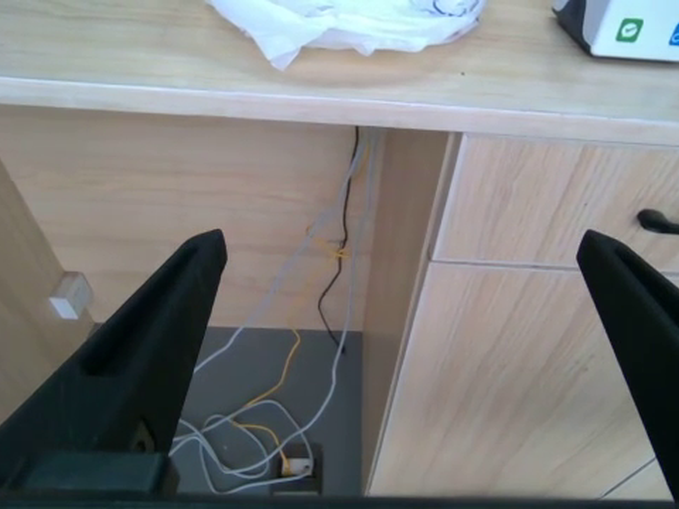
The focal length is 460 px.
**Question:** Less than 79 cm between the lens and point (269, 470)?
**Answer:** No

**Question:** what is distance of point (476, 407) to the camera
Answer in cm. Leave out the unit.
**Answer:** 61.0

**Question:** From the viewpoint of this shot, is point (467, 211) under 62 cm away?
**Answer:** Yes

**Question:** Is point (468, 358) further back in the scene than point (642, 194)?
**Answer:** Yes

